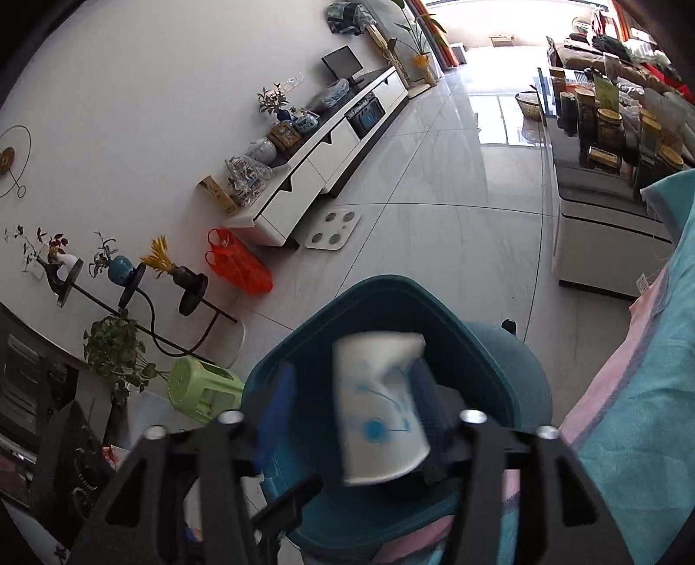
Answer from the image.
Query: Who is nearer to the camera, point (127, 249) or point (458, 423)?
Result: point (458, 423)
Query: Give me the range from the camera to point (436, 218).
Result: 1.131 m
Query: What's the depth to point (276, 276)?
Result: 1.479 m
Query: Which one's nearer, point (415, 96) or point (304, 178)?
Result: point (304, 178)
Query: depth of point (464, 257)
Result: 0.954 m
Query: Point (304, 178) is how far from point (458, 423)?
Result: 1.584 m
